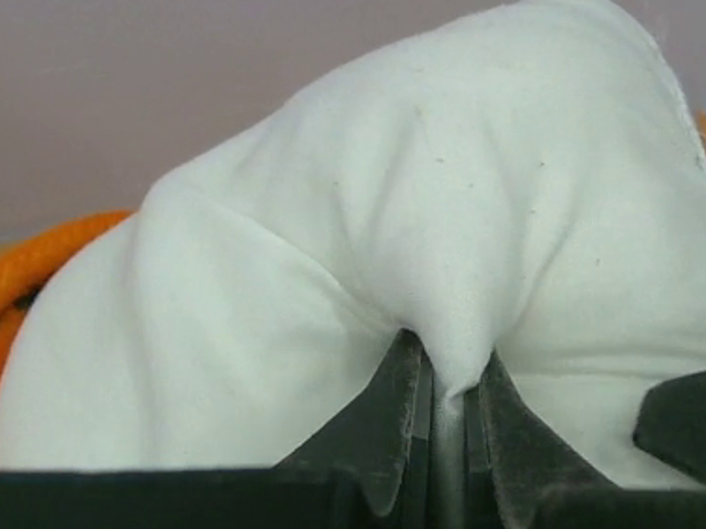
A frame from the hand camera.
Need to know if the point at (556, 415) is further from the camera than the point at (519, 68). No.
Hey, which is nearer the camera, the point at (263, 190) or the point at (400, 15)? Reply in plain English. Should be the point at (263, 190).
Which is nearer to the camera, would you say: the point at (543, 370) or the point at (676, 104)? Reply in plain English. It looks like the point at (543, 370) is nearer.
Tell me the distance between the camera and the point at (705, 216). Reply in plain English. Roughly 163 mm from the viewpoint.
